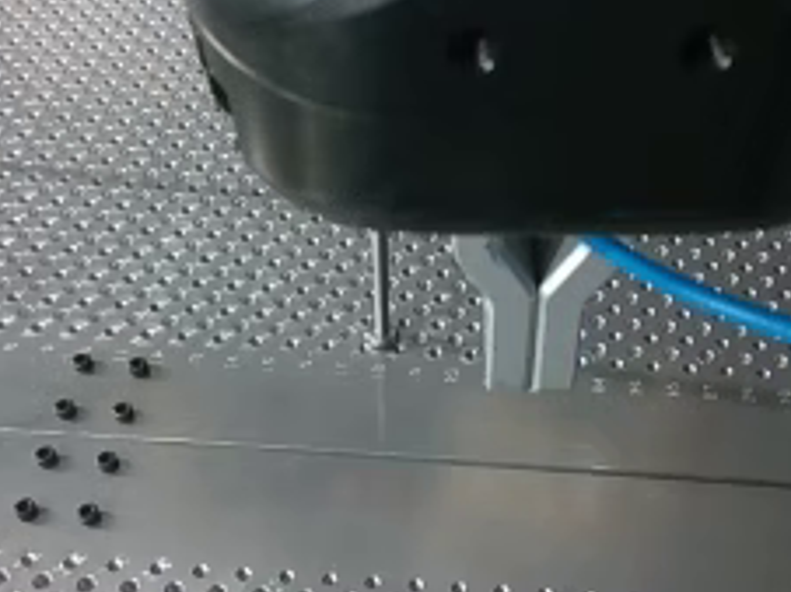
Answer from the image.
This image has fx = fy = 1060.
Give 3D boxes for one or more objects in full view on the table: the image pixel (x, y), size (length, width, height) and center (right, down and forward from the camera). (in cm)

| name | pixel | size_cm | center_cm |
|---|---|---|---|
| metal post | [383, 334] | [4.1, 1.2, 4.5] | [-0.6, -0.1, 58.7] |

